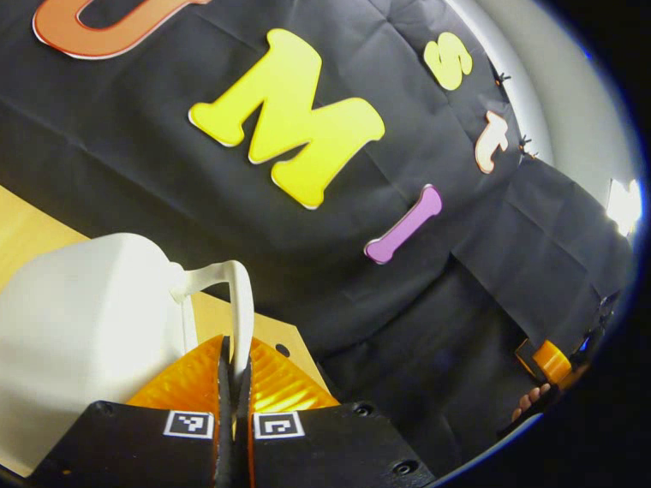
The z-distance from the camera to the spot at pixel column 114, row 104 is 0.285 meters.
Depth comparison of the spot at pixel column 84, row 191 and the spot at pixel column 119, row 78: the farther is the spot at pixel column 84, row 191.
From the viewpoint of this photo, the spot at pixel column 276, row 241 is 0.606 meters away.
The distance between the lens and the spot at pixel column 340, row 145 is 0.544 meters.
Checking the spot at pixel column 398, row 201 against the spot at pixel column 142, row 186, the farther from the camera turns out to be the spot at pixel column 398, row 201.
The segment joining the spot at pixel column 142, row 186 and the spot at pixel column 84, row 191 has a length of 0.117 meters.
